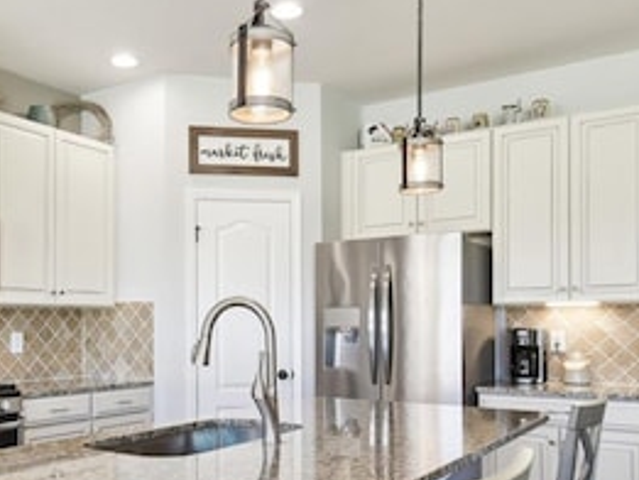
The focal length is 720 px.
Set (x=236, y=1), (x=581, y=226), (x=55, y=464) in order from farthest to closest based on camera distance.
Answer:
1. (x=581, y=226)
2. (x=236, y=1)
3. (x=55, y=464)

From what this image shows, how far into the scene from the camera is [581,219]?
4134 mm

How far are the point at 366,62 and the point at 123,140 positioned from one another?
1.55 metres

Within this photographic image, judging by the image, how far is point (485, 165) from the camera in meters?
4.42

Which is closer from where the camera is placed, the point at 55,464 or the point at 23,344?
the point at 55,464

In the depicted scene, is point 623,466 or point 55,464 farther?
point 623,466

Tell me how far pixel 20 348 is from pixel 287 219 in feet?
5.88

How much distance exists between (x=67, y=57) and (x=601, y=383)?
139 inches

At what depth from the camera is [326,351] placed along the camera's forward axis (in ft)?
14.2

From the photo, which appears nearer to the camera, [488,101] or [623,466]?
[623,466]

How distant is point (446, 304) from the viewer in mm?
4014

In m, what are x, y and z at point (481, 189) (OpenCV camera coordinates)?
(0.91, -0.26, 4.41)

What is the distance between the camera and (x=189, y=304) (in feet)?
14.0

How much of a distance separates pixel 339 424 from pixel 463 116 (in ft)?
10.3

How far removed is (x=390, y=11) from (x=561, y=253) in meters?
1.60

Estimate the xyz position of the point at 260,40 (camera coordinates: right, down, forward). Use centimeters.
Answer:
(-16, -49, 187)

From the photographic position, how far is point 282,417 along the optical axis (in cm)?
237

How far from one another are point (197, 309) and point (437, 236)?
144cm

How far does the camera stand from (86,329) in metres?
4.55

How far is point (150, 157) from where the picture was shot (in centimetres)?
445

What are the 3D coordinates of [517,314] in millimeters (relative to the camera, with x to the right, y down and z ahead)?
(1192, 479, 4590)

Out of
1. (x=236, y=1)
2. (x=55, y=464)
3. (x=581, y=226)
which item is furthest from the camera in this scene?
(x=581, y=226)

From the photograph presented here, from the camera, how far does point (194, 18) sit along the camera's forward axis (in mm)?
3678
